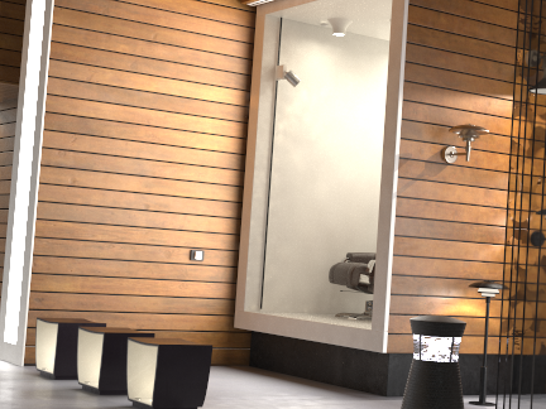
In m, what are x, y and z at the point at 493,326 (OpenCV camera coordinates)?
(1.61, 0.89, 8.09)

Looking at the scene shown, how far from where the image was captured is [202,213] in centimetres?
915

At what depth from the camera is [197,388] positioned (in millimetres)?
6471

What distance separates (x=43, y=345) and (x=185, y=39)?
2728mm

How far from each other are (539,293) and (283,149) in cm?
460

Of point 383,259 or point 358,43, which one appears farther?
point 358,43

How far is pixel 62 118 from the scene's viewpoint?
8534 mm

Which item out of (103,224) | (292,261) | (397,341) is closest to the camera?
(397,341)

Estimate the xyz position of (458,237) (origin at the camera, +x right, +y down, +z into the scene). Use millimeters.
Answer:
(1320, 239, 7918)

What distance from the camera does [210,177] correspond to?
9194 mm

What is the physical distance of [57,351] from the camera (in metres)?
7.61

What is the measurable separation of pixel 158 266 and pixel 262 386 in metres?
1.52

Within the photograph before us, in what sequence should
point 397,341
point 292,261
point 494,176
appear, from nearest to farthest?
1. point 397,341
2. point 494,176
3. point 292,261

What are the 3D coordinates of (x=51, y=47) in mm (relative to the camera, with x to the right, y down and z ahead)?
(-1657, -1180, 8487)

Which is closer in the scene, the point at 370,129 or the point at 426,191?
the point at 426,191

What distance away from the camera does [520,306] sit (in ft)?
16.7

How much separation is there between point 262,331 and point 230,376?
54cm

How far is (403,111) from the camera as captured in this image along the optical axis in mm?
7659

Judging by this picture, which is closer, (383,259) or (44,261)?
(383,259)

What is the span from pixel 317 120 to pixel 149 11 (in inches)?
66.8

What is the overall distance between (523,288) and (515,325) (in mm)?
174

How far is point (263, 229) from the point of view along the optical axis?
9.25 m

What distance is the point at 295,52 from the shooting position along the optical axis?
9.42 m
